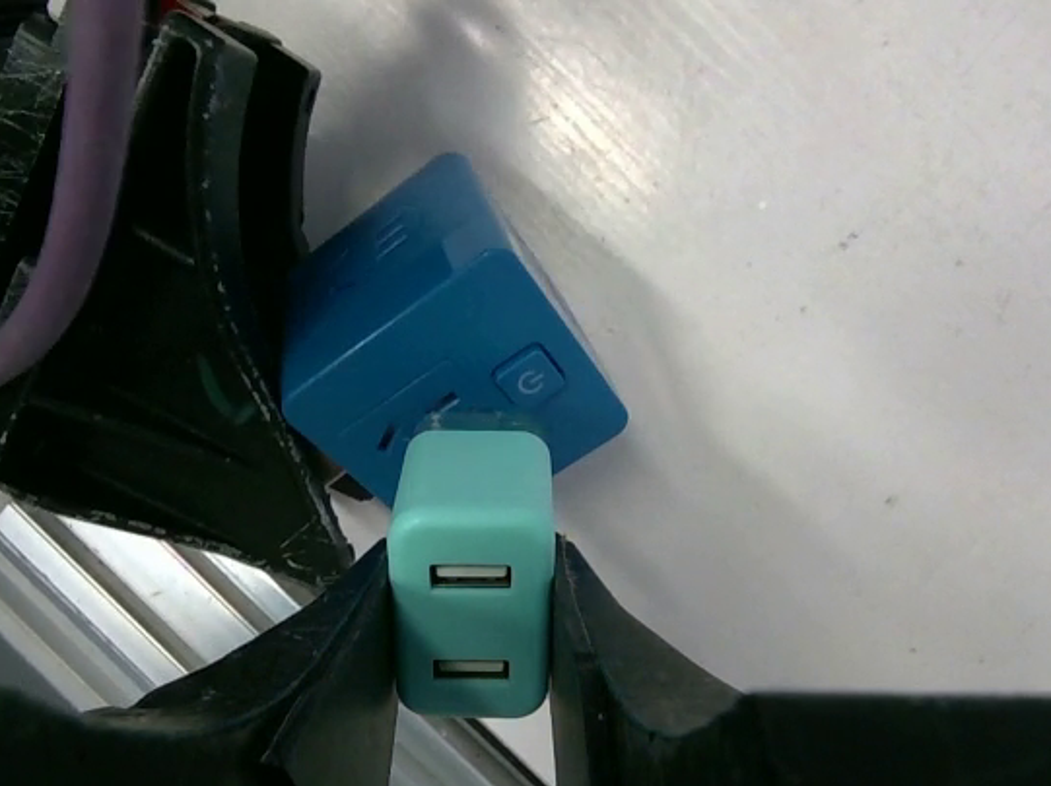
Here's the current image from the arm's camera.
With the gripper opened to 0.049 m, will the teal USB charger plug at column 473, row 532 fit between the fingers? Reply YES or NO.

YES

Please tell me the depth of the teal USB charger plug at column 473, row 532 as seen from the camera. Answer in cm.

approx. 11.6 cm

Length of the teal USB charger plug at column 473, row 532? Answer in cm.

approx. 5.0 cm

